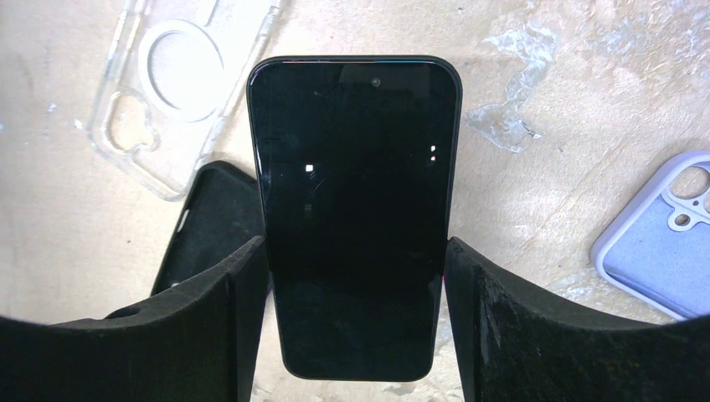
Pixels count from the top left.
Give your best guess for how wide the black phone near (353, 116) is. The black phone near (353, 116): about 2.7 inches.
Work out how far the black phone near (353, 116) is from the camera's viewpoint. 4.8 inches or so.
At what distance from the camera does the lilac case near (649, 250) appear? It's about 7.3 inches away.
